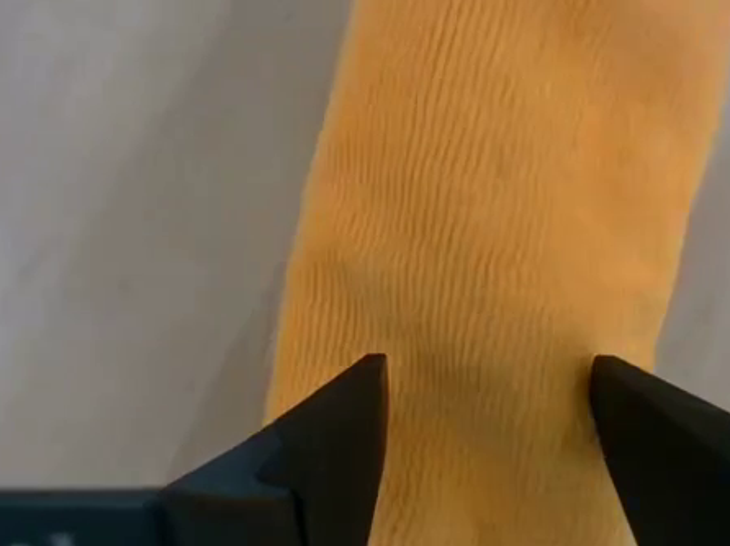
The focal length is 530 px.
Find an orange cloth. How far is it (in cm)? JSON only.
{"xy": [513, 280], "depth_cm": 10.9}
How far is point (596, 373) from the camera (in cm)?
10.2
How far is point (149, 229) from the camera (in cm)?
13.5
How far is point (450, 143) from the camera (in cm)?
11.0
